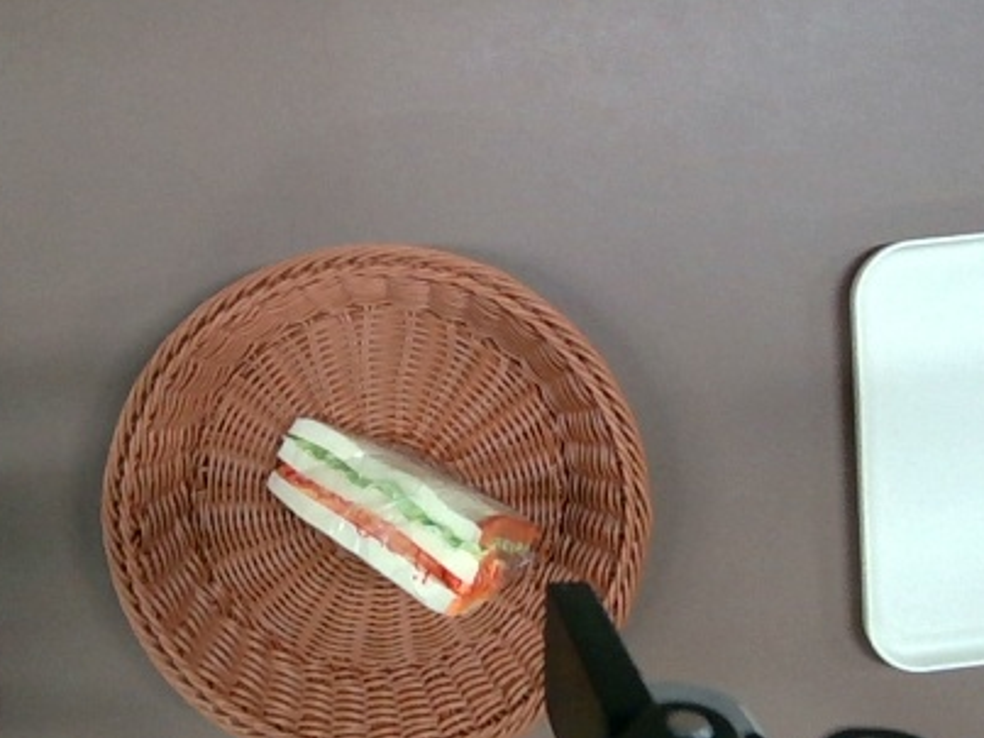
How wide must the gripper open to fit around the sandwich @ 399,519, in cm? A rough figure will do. The estimated width of the sandwich @ 399,519 is 6 cm.
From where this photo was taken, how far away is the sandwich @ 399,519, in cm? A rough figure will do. The depth at the sandwich @ 399,519 is 46 cm.
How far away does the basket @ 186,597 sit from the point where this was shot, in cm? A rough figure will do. From where the picture was taken, the basket @ 186,597 is about 53 cm away.
